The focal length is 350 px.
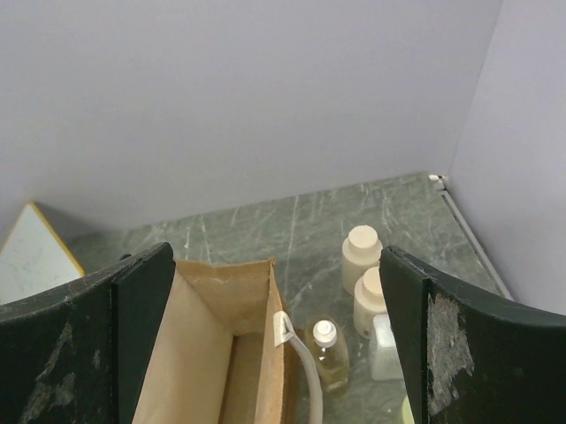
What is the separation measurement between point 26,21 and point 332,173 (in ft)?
2.02

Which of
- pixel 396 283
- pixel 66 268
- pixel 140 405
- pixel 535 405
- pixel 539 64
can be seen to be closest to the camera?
pixel 535 405

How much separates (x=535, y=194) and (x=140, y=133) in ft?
2.35

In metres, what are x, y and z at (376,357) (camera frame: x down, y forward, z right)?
(0.211, 0.494, 0.124)

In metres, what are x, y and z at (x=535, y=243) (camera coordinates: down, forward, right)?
(0.058, 0.587, 0.419)

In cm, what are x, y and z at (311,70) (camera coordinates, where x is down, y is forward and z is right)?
(-24.9, 62.0, 3.9)

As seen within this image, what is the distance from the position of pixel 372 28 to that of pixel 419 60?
11.5 centimetres

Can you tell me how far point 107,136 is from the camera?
26.34 inches

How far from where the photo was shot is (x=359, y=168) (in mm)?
823

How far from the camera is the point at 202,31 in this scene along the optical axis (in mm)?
550

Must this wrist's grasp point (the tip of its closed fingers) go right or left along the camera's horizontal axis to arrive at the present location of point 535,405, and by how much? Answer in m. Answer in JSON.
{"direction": "right", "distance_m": 0.045}

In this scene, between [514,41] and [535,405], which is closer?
[535,405]

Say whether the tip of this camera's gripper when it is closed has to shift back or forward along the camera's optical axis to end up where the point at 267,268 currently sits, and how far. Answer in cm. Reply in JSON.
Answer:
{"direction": "forward", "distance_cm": 30.5}

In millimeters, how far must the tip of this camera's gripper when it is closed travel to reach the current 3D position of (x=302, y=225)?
653

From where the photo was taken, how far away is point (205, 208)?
851mm

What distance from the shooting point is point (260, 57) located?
0.59 meters

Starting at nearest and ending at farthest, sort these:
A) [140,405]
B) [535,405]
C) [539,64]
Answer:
[535,405]
[140,405]
[539,64]

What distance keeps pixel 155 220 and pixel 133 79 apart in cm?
37.1

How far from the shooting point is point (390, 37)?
1.934ft

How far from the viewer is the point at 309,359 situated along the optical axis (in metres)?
0.45

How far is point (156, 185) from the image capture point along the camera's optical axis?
2.548ft

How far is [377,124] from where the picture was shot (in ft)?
2.40

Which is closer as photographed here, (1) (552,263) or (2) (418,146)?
(1) (552,263)

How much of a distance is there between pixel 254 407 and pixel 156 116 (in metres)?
0.54

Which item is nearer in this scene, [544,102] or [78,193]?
[544,102]

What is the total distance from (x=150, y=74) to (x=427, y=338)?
2.050 ft

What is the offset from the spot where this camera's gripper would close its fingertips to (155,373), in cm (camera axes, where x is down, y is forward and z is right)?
(18.8, 28.2, -16.5)
